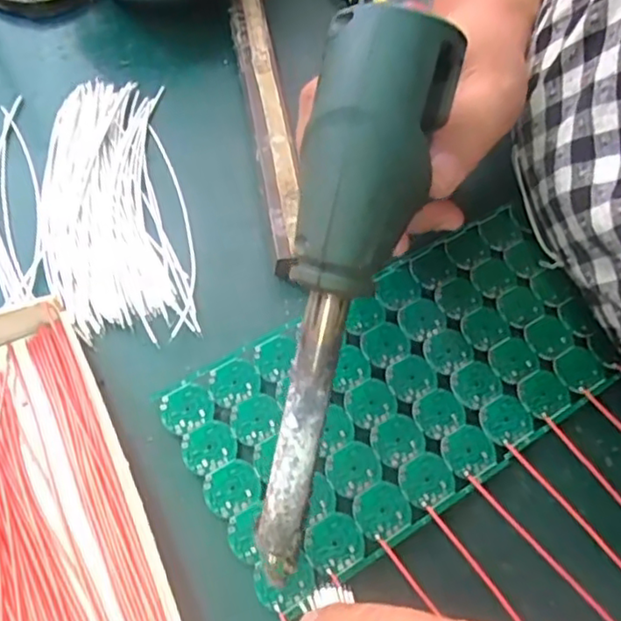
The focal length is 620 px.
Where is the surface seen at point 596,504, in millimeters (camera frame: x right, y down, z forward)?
(114, 77, 257)

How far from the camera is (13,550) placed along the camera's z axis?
21.9 cm

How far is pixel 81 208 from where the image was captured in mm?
300

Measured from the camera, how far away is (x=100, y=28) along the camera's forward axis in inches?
14.29

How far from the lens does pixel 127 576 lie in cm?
21.8

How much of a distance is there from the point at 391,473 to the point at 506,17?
19.9 cm

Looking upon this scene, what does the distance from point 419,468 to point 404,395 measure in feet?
0.10

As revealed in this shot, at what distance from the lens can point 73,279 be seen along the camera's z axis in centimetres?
28.4

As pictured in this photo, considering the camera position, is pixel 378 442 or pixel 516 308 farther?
pixel 516 308

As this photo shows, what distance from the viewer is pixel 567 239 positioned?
24.8cm

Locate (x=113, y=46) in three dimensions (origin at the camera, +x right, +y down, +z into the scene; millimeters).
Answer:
(-118, -157, 357)

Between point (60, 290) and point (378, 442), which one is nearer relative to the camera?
point (378, 442)

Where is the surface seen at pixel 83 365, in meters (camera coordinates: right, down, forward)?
(-0.095, 0.023, 0.257)

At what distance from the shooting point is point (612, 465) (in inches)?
10.53

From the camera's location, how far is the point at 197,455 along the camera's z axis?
9.64 inches

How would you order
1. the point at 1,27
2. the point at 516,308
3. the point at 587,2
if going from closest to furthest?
1. the point at 587,2
2. the point at 516,308
3. the point at 1,27

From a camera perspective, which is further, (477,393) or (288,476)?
(477,393)

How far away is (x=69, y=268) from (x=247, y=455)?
0.12 meters

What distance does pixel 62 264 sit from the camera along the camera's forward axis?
0.934 ft

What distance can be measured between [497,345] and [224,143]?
0.21 metres

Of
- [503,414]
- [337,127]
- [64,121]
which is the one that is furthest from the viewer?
[64,121]

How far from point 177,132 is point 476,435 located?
24.5 centimetres
